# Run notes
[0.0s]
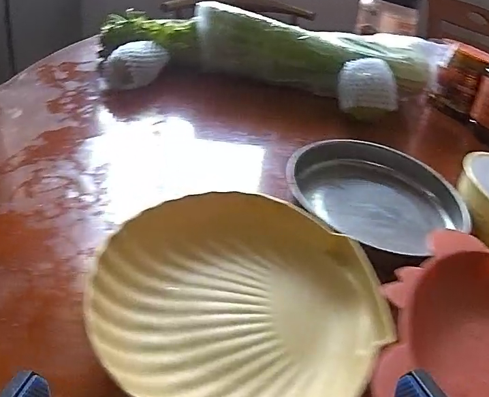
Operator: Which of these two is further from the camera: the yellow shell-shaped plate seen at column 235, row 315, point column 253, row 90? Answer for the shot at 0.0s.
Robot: Point column 253, row 90.
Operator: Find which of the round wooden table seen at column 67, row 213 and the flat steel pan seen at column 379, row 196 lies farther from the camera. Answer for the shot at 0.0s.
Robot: The flat steel pan.
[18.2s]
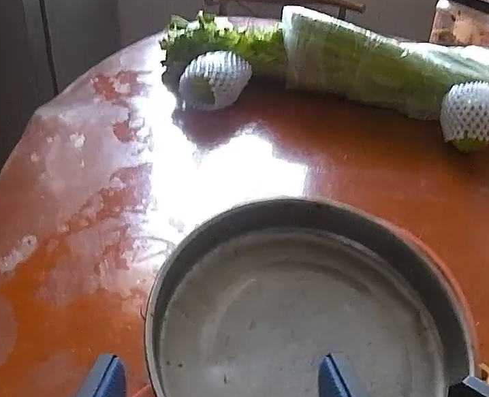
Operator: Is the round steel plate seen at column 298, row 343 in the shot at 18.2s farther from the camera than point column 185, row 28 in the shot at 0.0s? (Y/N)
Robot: N.
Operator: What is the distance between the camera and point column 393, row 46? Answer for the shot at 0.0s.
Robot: Around 47.0 centimetres.
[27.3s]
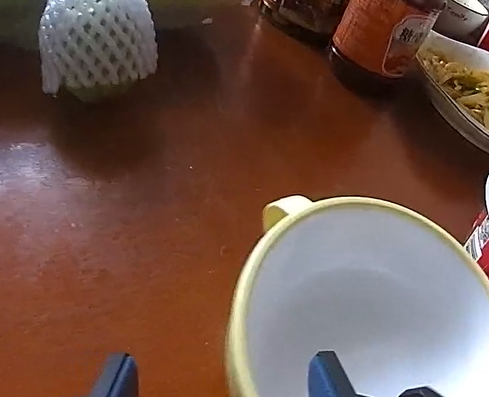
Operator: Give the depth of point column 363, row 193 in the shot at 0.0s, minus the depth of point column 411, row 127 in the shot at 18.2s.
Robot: -8.1 centimetres.
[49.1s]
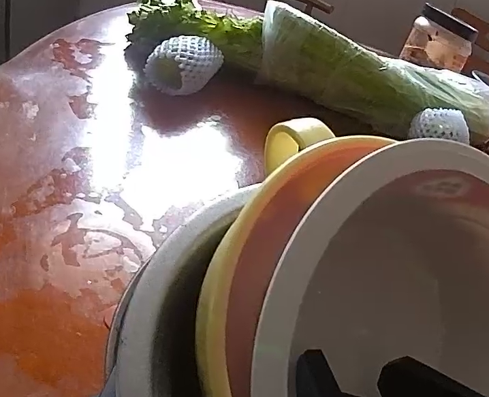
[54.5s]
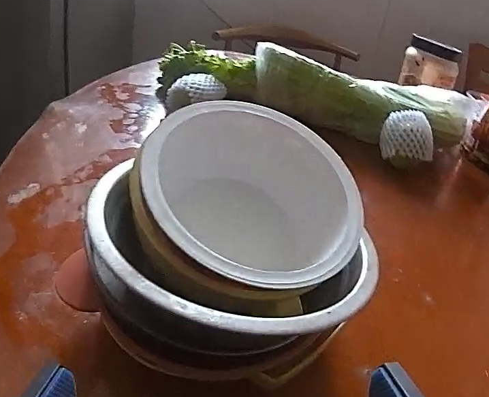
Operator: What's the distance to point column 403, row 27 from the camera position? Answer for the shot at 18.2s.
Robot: Around 132.0 centimetres.
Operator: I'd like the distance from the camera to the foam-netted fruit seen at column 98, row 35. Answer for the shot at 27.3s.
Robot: Around 18.1 centimetres.
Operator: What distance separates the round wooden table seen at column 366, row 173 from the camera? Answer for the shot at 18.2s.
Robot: Around 32.5 centimetres.
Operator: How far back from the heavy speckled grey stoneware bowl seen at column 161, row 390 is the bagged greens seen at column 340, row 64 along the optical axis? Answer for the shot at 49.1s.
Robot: Around 28.9 centimetres.
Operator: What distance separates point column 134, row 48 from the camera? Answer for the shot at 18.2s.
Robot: Around 53.9 centimetres.
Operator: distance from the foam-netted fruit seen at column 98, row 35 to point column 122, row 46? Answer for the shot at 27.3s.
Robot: Around 1.3 centimetres.
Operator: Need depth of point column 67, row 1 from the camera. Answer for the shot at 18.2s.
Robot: Around 83.6 centimetres.
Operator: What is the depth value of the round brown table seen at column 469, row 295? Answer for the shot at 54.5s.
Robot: Around 29.9 centimetres.
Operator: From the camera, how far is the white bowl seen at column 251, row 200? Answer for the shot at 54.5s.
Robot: Around 24.4 centimetres.
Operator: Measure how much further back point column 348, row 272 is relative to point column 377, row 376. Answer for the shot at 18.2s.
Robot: Around 3.1 centimetres.
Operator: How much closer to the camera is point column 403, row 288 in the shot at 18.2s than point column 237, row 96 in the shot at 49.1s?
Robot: 20.3 centimetres.
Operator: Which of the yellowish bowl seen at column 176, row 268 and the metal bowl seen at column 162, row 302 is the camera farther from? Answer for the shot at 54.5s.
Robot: The yellowish bowl.
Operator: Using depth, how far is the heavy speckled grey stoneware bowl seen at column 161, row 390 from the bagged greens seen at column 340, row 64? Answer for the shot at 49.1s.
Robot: Around 35.5 centimetres.
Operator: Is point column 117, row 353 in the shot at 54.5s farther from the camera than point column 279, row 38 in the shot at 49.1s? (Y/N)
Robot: N.
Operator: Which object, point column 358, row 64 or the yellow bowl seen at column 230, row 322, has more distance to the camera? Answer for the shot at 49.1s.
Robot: Point column 358, row 64.
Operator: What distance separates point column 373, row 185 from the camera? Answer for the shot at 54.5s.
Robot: Around 42.1 centimetres.
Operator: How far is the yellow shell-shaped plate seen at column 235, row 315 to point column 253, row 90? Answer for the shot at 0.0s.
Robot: Around 32.4 centimetres.
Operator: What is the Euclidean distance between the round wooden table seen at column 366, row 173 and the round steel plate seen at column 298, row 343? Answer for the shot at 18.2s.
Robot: Around 19.2 centimetres.
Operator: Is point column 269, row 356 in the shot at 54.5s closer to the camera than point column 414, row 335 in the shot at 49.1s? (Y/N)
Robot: N.
